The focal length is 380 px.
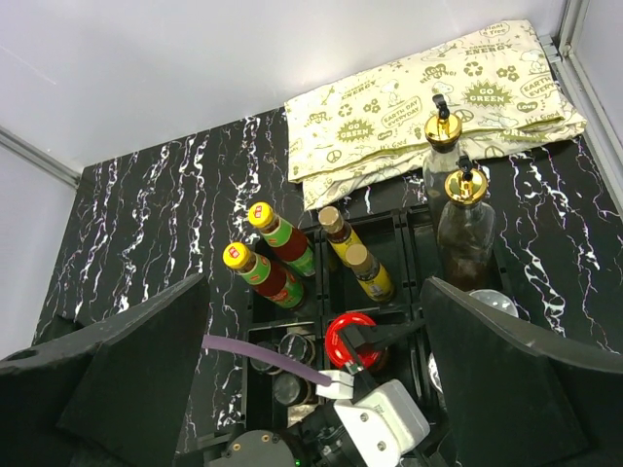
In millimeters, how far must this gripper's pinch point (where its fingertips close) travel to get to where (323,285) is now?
400

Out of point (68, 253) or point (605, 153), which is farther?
point (68, 253)

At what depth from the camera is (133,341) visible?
3.65 inches

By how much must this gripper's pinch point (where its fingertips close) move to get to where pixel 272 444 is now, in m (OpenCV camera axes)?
(-0.029, 0.126, 0.117)

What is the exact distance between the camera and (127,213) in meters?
0.880

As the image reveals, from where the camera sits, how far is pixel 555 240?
53.9 centimetres

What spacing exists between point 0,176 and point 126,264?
0.378 meters

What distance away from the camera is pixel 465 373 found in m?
0.103

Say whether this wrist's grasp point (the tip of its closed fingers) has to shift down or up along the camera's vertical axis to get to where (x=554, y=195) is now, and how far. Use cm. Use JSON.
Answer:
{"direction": "up", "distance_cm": 8.3}

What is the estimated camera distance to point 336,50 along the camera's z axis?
725 millimetres

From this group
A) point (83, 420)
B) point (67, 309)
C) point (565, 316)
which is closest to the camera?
point (83, 420)

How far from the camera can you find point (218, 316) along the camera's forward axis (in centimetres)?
67.8

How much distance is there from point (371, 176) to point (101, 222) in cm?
65.1

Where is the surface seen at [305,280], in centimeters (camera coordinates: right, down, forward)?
(-1.7, 7.2, 63.7)

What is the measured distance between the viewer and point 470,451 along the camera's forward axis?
3.96 inches

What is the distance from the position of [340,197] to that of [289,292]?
199 mm

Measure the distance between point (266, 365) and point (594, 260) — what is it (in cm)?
46.2

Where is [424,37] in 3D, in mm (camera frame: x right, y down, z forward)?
(204, -374, 705)

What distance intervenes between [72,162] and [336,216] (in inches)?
33.69

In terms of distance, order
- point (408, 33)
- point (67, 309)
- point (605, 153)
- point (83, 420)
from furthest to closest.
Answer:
point (67, 309) → point (408, 33) → point (605, 153) → point (83, 420)

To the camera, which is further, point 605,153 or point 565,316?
point 605,153

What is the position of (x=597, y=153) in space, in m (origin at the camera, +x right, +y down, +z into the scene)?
(0.428, -0.128, 0.572)

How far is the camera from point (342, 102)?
752 mm

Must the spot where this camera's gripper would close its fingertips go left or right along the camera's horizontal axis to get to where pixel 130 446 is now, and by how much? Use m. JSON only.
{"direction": "left", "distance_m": 0.043}

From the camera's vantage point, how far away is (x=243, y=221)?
2.458ft

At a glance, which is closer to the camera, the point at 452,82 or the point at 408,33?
the point at 452,82

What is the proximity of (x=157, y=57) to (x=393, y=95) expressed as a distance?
45.6 cm
